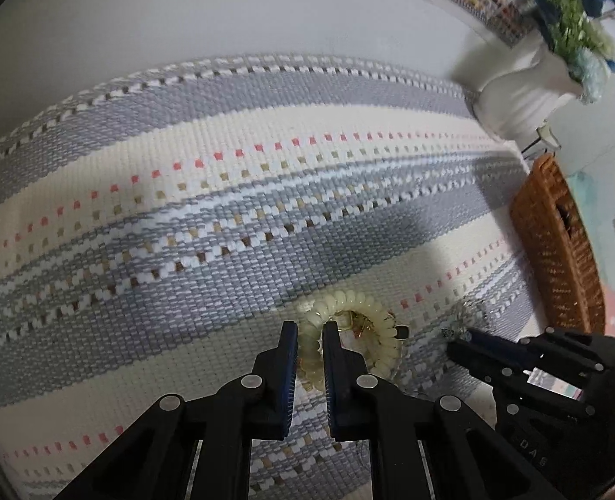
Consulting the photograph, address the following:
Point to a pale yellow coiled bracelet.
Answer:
(362,331)

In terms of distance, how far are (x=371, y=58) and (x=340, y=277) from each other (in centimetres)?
23.2

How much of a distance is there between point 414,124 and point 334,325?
0.209m

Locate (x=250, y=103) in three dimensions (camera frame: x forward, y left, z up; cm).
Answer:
(15.8, 3.8, 9.9)

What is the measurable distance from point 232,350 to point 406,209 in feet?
0.491

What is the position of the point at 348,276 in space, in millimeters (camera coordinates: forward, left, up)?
(154, -24, -15)

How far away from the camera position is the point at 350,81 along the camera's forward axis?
19.8 centimetres

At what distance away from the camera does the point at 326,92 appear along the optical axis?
7.30 inches

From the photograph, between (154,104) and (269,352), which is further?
(154,104)

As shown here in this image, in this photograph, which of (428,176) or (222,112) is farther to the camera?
(428,176)

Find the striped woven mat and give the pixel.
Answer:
[188,222]

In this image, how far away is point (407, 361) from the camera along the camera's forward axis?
5.82 inches

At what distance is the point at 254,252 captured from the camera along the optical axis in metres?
0.140

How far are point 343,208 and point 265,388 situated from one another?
4.81 inches

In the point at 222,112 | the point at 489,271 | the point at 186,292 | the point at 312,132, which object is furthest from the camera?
the point at 489,271

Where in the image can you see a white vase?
(523, 87)

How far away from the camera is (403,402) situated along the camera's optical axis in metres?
0.064

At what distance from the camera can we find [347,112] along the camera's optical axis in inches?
7.44

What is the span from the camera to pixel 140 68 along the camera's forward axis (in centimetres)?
13.3

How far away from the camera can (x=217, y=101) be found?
0.490 feet
